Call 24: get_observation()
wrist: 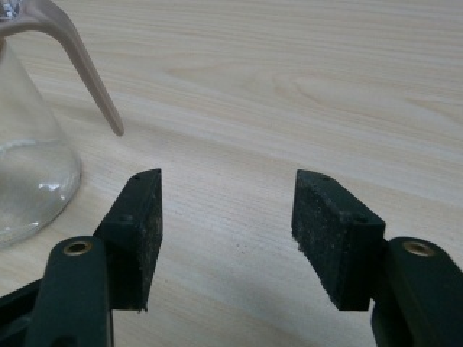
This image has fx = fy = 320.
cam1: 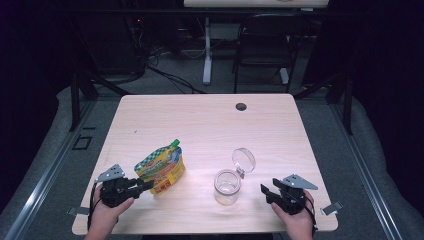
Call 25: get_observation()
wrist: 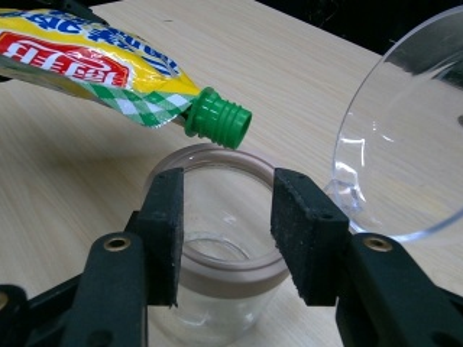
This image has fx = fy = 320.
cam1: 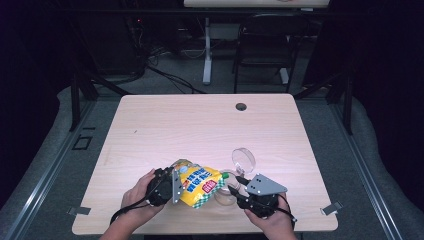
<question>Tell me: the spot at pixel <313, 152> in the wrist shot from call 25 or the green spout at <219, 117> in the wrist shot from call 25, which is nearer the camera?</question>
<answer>the green spout at <219, 117> in the wrist shot from call 25</answer>
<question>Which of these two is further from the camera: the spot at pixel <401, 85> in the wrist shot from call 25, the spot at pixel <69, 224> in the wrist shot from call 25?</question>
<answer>the spot at pixel <69, 224> in the wrist shot from call 25</answer>
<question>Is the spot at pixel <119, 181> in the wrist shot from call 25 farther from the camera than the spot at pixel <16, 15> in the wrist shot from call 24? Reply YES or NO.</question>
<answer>YES</answer>
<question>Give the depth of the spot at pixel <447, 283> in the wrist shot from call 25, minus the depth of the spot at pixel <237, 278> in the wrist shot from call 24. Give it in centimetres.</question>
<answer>11.3 cm</answer>
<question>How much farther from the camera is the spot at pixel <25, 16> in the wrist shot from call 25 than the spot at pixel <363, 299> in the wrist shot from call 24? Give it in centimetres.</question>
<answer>4.0 cm</answer>
